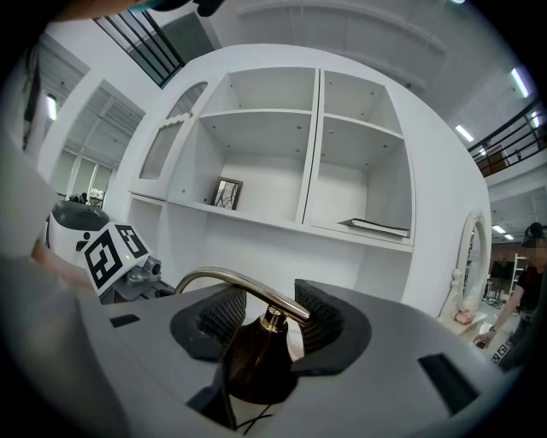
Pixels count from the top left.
**Question:** Give the 3D distance separating point (266,139) and the white shelves seen at (298,145).
**Answer:** 5.1 inches.

**Question:** Point (261,211) and the white shelves seen at (298,145): which one is nearer to the camera?
**Answer:** The white shelves seen at (298,145).

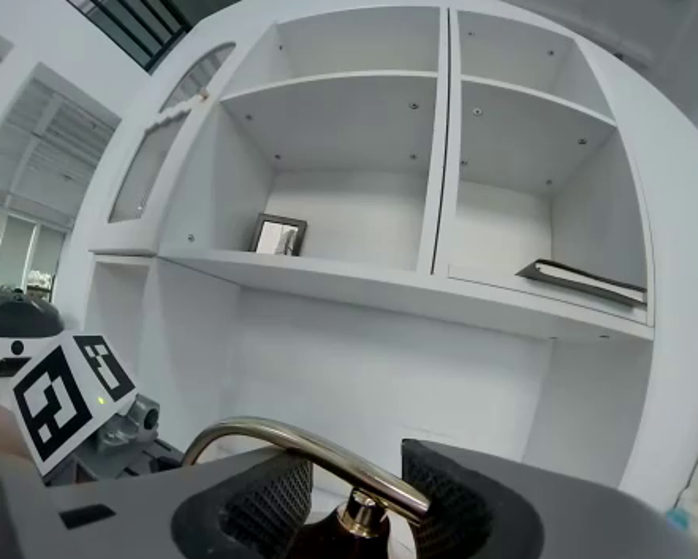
**Question:** Give the 3D distance separating point (155,372) and point (546,206).
**Answer:** 33.6 inches.

**Question:** Point (380,505) and point (193,187): which one is nearer to the camera?
**Answer:** Point (380,505).

